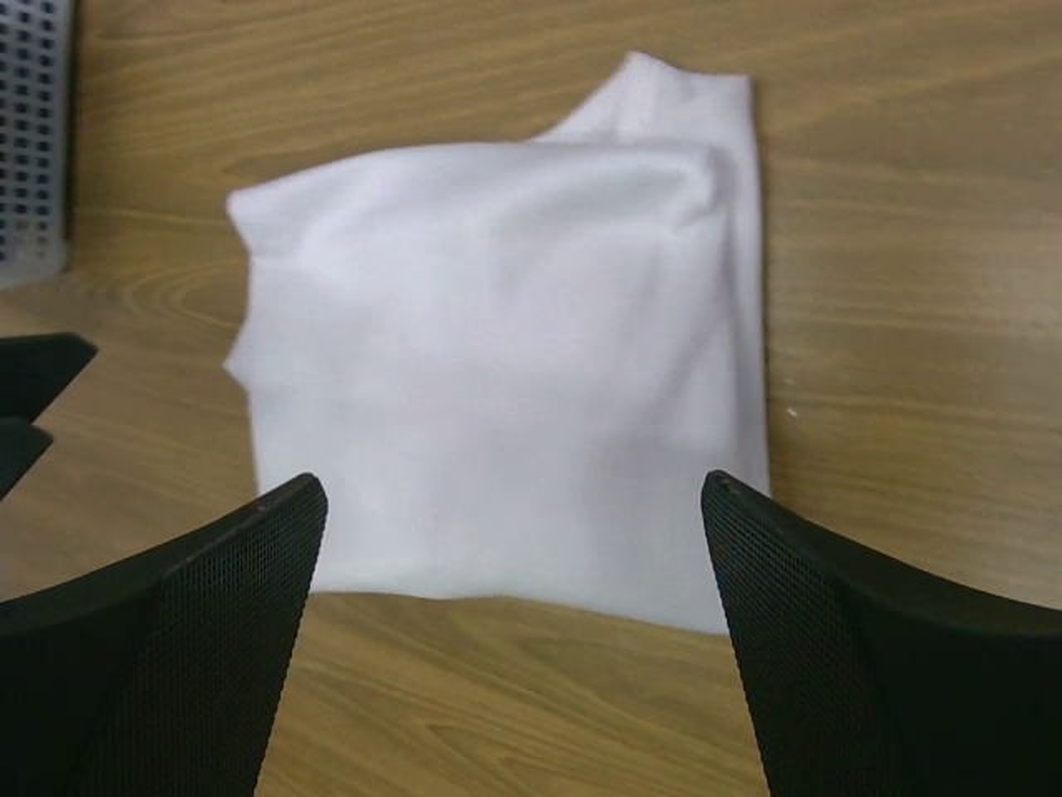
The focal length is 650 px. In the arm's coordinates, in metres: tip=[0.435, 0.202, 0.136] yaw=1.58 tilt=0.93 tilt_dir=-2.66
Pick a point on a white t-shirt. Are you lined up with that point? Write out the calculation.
White t-shirt: pixel (500, 339)
Going straight down, the gripper lands at: (665, 435)
Offset right in the image ≈ -0.069 m
Offset up in the image ≈ 0.036 m
Image right, in the arm's axes = (cos(yaw), sin(yaw)) = (cos(1.58), sin(1.58)) = (-0.009, 1.000)
Image up, in the arm's axes = (-sin(yaw), cos(yaw)) = (-1.000, -0.009)
Move = offset right · image right + offset up · image up = -0.069 · (-0.009, 1.000) + 0.036 · (-1.000, -0.009) = (-0.035, -0.069) m
Goal = tip + move = (0.435, 0.202) + (-0.035, -0.069) = (0.400, 0.133) m
Distance to move = √((-0.035)² + (-0.069)²) = 0.077 m
Lined up (within 0.02 m)? 0.077 ≥ 0.02, so no
